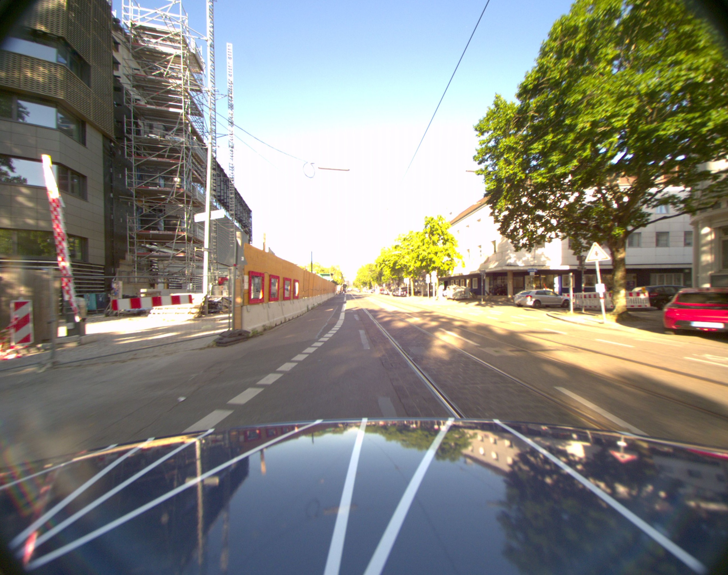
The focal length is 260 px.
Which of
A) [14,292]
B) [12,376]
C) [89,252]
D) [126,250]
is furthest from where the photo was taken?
[126,250]

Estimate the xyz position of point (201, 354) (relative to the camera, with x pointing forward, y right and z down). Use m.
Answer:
(6.68, -4.29, 1.68)

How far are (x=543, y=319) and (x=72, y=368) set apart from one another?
18237mm

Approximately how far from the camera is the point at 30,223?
1226cm

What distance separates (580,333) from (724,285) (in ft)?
26.2

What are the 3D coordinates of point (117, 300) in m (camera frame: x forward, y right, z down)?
(13.41, -13.01, 0.53)

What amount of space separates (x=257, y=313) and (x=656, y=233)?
120ft

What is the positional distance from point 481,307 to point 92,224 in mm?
27485

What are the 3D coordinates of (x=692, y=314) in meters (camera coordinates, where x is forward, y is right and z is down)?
(7.38, 9.45, 0.70)

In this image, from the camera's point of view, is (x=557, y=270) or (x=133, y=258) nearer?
(x=133, y=258)

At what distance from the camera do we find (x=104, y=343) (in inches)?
318

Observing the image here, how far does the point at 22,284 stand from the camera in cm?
639

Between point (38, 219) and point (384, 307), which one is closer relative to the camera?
point (38, 219)

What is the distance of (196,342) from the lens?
8.25 metres

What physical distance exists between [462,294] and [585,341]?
814 inches

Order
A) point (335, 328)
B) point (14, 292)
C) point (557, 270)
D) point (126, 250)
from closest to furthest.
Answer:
point (14, 292), point (335, 328), point (126, 250), point (557, 270)

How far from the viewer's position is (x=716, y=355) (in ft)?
21.8

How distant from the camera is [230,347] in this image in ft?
23.3

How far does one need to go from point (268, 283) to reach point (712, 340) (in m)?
15.1

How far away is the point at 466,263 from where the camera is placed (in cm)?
3521

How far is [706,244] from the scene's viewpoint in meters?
11.9

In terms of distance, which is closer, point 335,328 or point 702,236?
point 335,328

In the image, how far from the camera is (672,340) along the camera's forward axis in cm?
795
